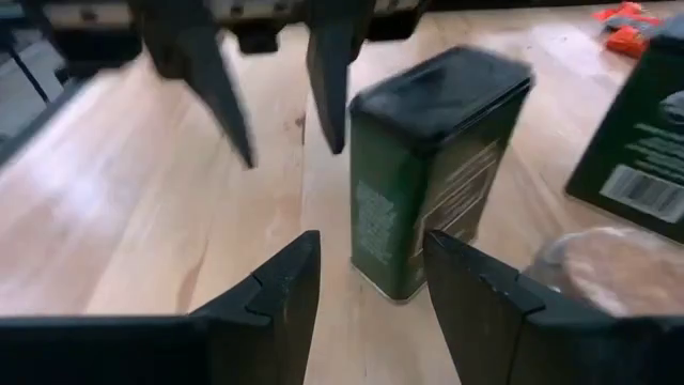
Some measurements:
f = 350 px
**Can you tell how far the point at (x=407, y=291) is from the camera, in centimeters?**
13.5 cm, roughly.

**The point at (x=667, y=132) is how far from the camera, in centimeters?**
13.5 cm from the camera.

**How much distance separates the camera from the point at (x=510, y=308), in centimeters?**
I'd say 6.2 cm.

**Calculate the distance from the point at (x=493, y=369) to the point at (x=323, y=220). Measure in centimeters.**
It comes to 11.3 cm.

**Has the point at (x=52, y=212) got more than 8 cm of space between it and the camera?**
yes

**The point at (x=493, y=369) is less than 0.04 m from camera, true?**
no

